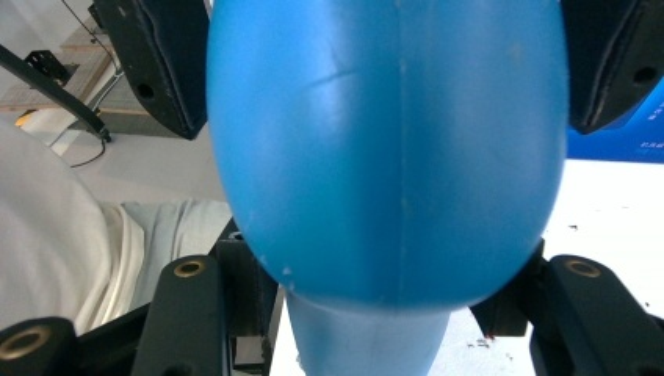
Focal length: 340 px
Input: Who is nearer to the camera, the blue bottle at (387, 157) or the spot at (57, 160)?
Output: The nearer one is the blue bottle at (387, 157).
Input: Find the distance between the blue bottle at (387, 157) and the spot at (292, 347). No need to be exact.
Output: The distance is about 27cm.
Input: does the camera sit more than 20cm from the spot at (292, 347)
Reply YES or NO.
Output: YES
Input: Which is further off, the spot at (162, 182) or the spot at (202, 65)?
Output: My answer is the spot at (162, 182).
